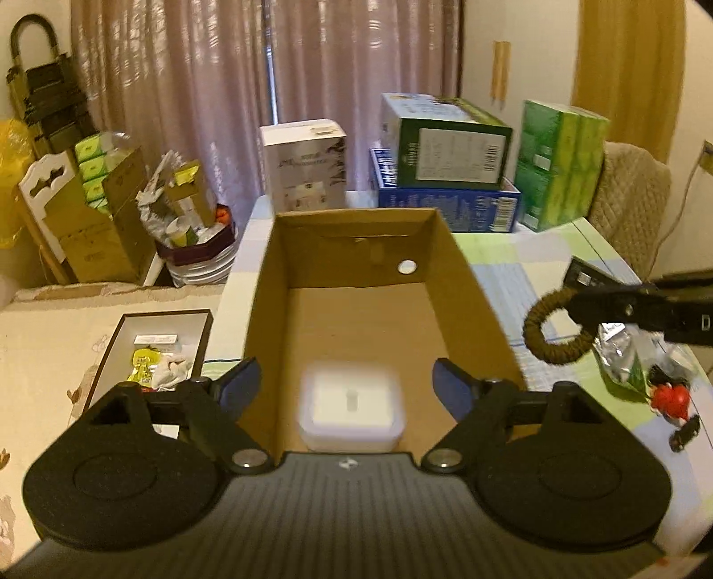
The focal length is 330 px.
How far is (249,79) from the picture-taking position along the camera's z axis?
1.223 metres

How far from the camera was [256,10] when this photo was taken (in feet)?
3.278

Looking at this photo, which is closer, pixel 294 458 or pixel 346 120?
pixel 294 458

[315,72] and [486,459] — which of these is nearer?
[486,459]

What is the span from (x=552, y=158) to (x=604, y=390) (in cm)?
42.7

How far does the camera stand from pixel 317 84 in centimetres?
128.4

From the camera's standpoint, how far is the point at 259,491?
5.0cm

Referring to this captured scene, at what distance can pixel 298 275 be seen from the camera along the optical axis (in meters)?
0.475

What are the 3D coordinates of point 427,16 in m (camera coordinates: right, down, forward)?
(0.337, -1.133, 1.050)

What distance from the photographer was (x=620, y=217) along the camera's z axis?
715 millimetres

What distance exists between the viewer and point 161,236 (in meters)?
0.969

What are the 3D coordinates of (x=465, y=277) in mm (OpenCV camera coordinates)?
(122, -5, 333)

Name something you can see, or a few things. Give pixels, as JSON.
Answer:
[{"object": "brown braided ring", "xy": [555, 327]}, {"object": "white container", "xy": [352, 409]}]

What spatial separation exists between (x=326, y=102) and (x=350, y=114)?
0.130 meters

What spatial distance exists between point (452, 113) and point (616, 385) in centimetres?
51.3

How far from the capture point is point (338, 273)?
0.474 meters

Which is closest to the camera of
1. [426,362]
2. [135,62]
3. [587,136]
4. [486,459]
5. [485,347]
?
[486,459]

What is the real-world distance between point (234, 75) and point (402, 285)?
1331 millimetres
